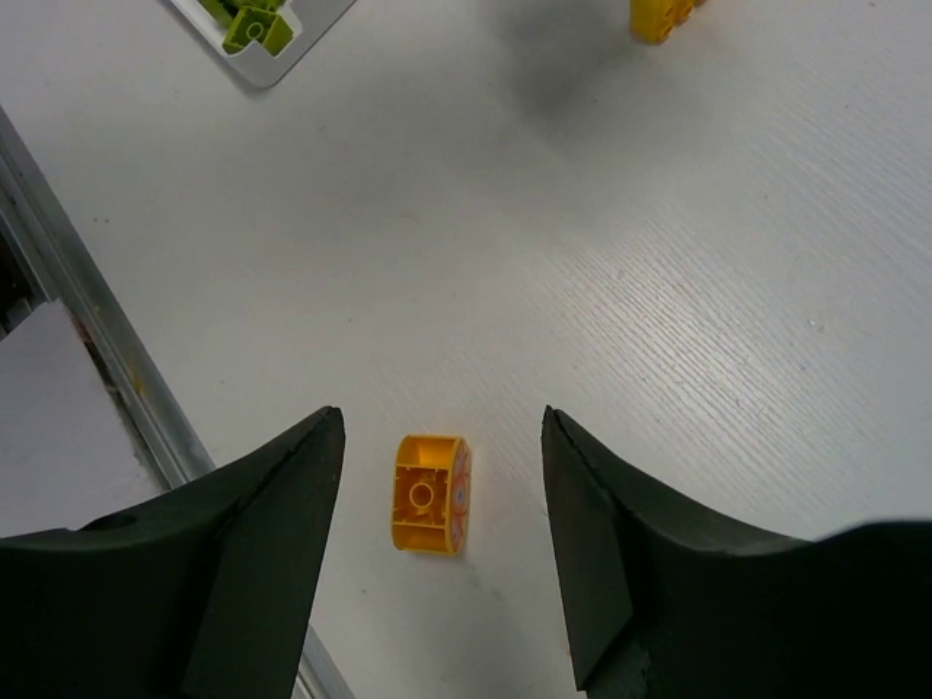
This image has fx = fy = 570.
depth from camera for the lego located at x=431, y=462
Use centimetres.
30.6 cm
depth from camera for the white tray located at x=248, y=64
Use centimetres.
40.4 cm
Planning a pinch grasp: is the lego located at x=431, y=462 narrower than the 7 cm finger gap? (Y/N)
Y
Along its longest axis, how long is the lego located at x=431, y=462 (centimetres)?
6.3 cm
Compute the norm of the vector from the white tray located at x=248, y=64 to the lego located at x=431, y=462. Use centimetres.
31.5 cm
